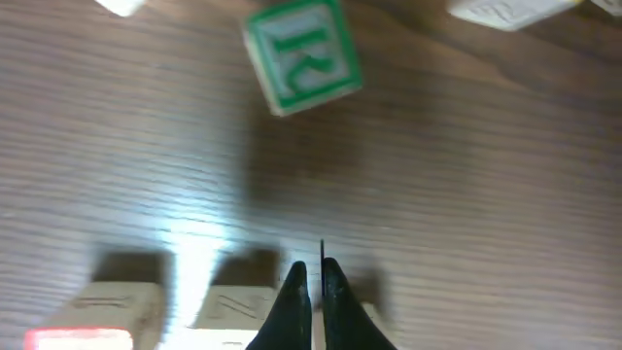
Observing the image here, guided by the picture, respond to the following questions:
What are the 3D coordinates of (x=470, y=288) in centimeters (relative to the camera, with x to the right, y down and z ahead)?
(7.5, 5.3, 14.5)

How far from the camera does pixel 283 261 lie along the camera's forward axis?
0.442 ft

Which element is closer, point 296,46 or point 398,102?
point 296,46

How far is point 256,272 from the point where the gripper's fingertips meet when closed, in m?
0.046

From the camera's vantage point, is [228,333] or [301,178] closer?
[228,333]

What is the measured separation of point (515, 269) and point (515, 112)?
2.86 inches

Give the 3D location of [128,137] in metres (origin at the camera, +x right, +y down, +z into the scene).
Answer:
(-0.069, -0.014, 0.122)

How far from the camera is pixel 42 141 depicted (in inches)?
4.68

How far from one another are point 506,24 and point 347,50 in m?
0.075

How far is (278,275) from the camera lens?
0.444 feet

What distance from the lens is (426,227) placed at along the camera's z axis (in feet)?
0.454

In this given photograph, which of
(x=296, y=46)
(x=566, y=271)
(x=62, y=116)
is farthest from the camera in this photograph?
(x=566, y=271)

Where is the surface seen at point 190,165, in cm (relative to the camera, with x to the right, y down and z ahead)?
(-4.7, -0.3, 12.5)

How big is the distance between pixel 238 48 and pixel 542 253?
16.3cm

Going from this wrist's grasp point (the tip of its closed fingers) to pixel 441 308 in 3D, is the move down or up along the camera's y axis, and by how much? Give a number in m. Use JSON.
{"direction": "down", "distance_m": 0.028}

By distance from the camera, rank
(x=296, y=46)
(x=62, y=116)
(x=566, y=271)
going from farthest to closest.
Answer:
1. (x=566, y=271)
2. (x=62, y=116)
3. (x=296, y=46)

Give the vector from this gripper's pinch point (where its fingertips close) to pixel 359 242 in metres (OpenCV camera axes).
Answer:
(0.022, -0.005, 0.042)

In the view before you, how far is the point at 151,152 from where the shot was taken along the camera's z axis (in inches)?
4.85

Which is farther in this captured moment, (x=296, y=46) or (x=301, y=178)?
(x=301, y=178)

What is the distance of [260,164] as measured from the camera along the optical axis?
0.128m

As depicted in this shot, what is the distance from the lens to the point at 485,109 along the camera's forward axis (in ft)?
0.437

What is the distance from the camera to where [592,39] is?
133 mm

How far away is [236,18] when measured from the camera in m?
0.119

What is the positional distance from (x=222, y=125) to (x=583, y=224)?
0.169m

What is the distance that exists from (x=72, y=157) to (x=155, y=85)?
43mm

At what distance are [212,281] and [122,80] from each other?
87mm

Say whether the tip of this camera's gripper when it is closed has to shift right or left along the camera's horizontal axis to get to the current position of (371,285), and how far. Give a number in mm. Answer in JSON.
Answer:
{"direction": "right", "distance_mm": 29}
